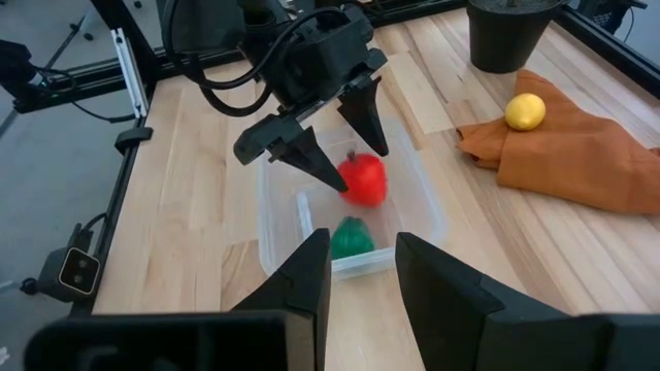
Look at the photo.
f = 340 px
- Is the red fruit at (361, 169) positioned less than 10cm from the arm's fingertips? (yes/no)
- no
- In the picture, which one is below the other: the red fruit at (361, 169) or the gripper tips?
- the gripper tips
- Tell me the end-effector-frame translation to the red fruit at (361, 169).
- right: 2.3cm; down: 4.9cm; forward: 24.1cm
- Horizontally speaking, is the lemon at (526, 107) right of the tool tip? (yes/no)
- yes
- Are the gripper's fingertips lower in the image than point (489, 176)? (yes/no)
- yes
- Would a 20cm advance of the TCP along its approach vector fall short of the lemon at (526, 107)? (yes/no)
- yes
